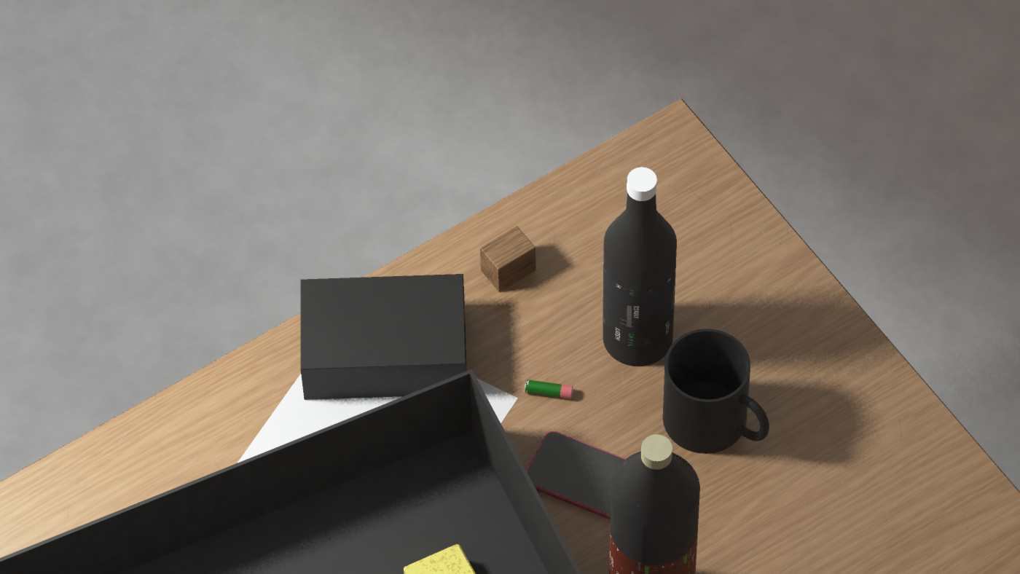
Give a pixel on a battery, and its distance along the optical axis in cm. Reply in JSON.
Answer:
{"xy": [548, 389], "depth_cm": 397.8}

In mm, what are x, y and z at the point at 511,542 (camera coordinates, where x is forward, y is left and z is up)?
(3889, -2, -267)

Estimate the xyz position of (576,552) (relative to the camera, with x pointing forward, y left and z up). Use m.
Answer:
(3.885, -0.070, -0.277)

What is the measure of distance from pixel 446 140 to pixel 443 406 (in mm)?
1124

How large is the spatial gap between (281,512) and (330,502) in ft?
0.172

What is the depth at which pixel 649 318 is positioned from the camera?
12.888 feet

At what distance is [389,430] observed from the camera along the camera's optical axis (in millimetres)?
3885

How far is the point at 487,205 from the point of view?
4915 mm

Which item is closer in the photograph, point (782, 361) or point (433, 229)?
point (782, 361)

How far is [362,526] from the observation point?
3.902 metres

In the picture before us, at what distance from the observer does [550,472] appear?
3.928 meters

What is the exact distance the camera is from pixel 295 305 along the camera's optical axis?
483.5 centimetres

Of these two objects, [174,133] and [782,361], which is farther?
[174,133]

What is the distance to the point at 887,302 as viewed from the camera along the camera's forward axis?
4.824 metres

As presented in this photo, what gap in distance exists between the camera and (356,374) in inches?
155.44

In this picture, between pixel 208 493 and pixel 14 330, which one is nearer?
pixel 208 493

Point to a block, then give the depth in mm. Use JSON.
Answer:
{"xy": [508, 258], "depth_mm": 4028}

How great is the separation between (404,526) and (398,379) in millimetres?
164

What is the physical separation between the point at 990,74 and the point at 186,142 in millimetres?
1084
